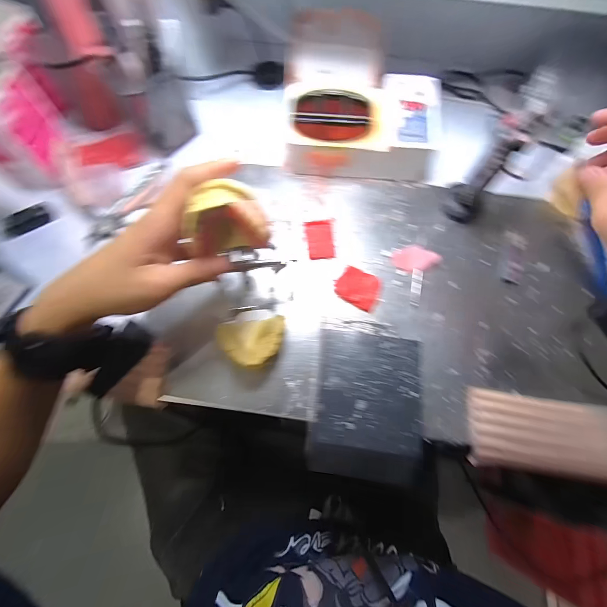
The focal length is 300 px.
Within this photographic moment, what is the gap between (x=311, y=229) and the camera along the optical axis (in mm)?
379

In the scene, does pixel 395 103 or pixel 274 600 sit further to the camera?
pixel 395 103

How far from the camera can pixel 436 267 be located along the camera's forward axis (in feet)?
1.19

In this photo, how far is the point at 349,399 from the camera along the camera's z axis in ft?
0.78

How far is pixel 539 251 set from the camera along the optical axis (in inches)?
14.80

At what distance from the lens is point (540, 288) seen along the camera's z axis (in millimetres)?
362

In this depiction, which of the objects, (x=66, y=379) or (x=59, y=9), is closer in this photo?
(x=66, y=379)

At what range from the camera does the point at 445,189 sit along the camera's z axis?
400 mm

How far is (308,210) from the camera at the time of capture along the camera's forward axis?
0.40 m

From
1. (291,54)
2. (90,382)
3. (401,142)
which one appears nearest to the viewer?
(90,382)

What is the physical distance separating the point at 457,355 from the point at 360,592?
0.25 m

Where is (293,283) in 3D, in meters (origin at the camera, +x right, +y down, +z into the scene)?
(-0.012, -0.024, 0.358)

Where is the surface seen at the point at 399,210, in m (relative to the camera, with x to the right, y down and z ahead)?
(0.129, -0.124, 0.399)

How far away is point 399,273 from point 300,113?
246 mm

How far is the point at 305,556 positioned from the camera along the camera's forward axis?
1.237 ft

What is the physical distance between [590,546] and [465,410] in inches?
11.35

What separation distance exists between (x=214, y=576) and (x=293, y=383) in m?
0.33

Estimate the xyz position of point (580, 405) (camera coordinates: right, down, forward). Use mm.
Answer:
(288, 106, 308)

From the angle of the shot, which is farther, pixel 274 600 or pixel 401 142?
pixel 401 142

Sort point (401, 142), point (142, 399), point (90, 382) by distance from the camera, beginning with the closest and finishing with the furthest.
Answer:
point (90, 382), point (142, 399), point (401, 142)

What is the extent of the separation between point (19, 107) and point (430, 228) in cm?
51.1

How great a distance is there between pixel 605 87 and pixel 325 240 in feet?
1.46

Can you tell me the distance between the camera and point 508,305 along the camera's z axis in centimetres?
35.4
